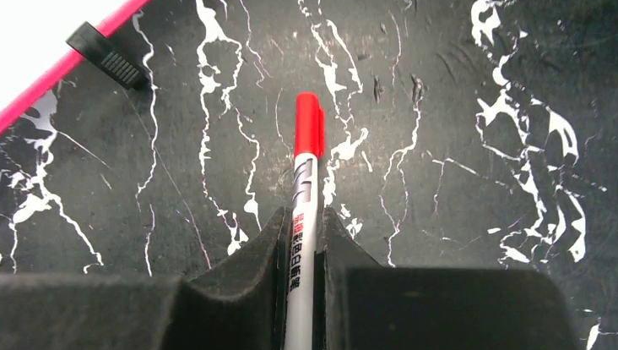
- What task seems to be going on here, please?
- Picking up or moving a marker
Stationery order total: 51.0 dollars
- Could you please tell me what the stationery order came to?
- 51.0 dollars
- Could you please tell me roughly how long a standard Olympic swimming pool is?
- 50 metres
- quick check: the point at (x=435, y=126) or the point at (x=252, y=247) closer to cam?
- the point at (x=252, y=247)
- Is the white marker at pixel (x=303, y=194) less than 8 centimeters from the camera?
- no
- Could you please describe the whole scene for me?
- A dark gripper is at the bottom of the view, with a white marker with a red cap between its fingers. Below is a black surface with white, marble-like veins. In the top left corner there is part of a white, flat item with a pink edge and a small black piece attached to it.
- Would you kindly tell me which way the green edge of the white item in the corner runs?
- The edge of that white item is pink rather than green, and it runs diagonally across the top left corner.
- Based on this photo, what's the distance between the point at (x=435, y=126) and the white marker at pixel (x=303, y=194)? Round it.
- 9 centimeters
